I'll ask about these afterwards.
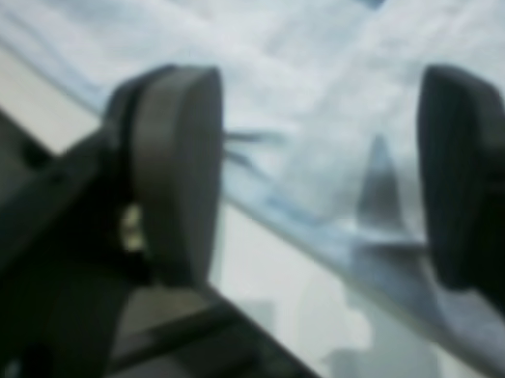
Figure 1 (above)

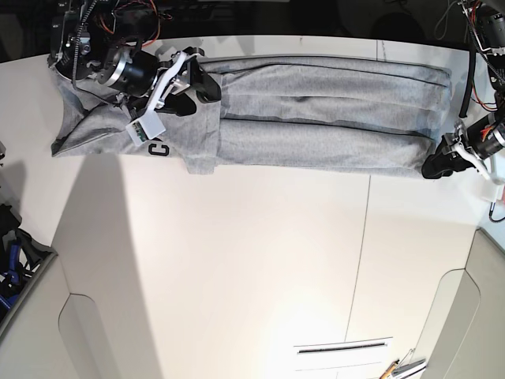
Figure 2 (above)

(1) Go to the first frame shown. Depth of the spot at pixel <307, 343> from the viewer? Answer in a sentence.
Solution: I'd say 193 millimetres.
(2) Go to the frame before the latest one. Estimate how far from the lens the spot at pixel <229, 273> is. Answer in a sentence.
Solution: The spot at pixel <229, 273> sits about 211 millimetres away.
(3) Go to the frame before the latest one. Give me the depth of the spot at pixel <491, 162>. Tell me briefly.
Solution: Somewhere near 76 millimetres.
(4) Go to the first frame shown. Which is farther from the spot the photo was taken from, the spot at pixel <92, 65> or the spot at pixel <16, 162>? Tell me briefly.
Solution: Looks like the spot at pixel <16, 162>.
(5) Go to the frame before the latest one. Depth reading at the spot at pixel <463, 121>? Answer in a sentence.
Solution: The depth is 85 millimetres.
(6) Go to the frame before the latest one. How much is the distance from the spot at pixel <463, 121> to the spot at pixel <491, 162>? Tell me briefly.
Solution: roughly 12 millimetres
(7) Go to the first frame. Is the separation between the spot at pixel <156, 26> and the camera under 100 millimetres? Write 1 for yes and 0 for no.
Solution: 0
